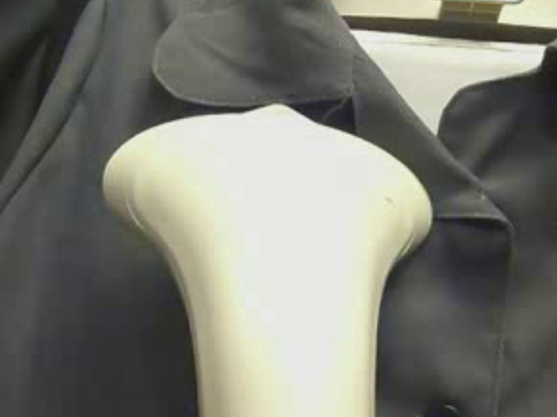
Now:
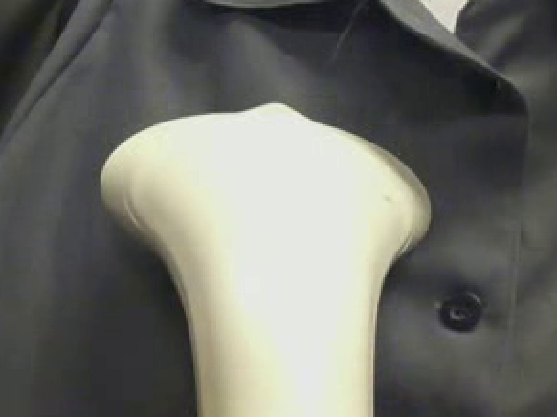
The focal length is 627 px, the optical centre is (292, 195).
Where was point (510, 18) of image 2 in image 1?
[496, 115]
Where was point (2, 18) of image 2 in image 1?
out of view
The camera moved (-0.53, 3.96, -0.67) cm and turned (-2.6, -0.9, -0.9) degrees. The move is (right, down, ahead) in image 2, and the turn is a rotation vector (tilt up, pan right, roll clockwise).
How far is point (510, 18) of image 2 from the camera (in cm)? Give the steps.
Same point in image 1: (496, 115)
Lens distortion: too large to triangulate
Depth by eye ≈ 25.4 cm
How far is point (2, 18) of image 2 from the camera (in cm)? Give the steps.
Same point in image 1: out of view, so can't triangulate
Depth by eye ≈ 100.9 cm
